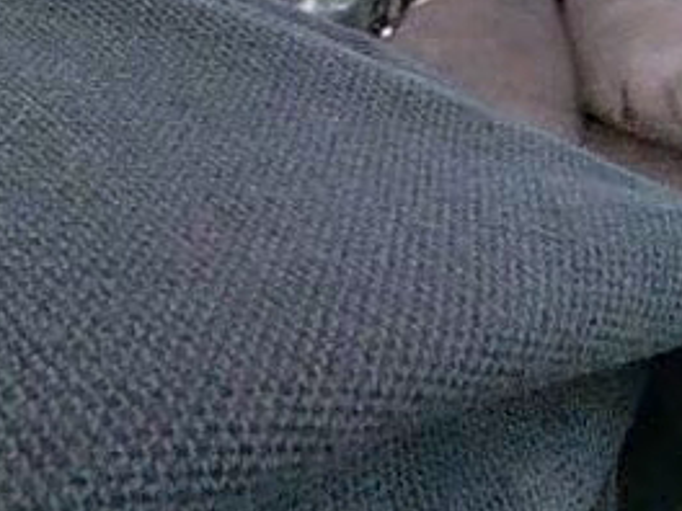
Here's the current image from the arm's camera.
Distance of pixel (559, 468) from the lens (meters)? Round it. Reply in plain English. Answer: Pixel (559, 468) appears at a camera distance of 0.08 m.
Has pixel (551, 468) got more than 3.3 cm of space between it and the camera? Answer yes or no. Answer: yes
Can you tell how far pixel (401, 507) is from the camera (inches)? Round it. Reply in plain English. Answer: From the viewpoint of this photo, pixel (401, 507) is 3 in away.
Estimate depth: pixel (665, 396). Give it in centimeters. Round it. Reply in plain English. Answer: Looking through the camera, pixel (665, 396) is about 9 cm away.
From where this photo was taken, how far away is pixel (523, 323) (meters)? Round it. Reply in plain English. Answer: Pixel (523, 323) is at a depth of 0.07 m.
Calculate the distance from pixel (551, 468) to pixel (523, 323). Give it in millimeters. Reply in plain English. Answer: The estimated distance from pixel (523, 323) to pixel (551, 468) is 14 mm.
